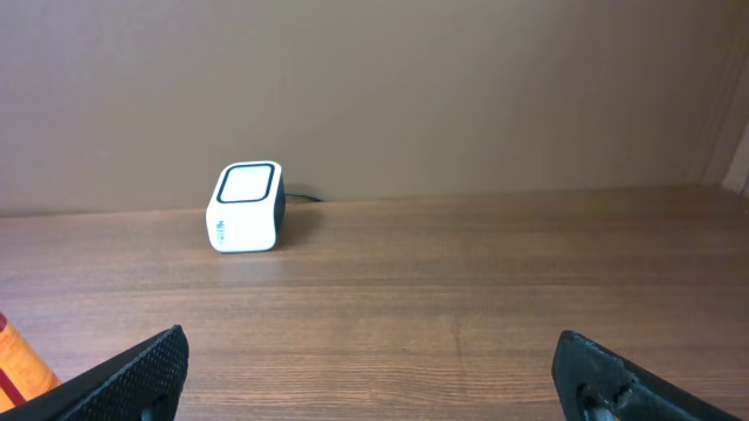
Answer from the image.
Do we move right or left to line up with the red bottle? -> Left.
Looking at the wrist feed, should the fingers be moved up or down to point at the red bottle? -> Down.
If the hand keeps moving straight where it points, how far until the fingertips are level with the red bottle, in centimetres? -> About 6.9 cm.
